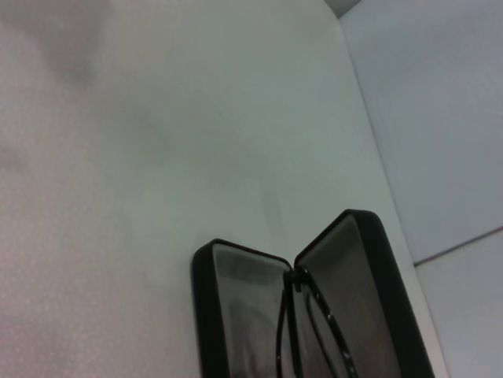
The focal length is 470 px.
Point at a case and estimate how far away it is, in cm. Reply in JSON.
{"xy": [332, 315], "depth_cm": 23.2}
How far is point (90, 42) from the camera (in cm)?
24.1
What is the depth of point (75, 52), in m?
0.229
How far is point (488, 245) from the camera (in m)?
0.411
